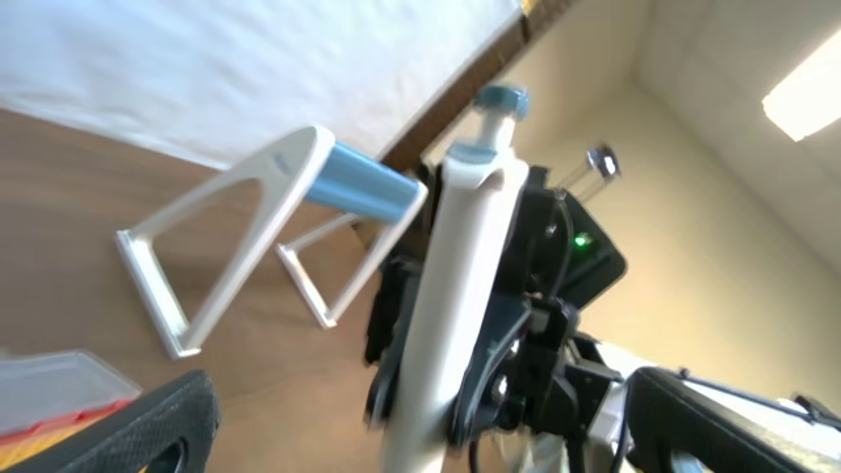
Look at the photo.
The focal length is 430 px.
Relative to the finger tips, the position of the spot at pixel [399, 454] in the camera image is lower.
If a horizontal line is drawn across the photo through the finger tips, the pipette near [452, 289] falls above it.
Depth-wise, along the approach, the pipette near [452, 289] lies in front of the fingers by 40 mm.
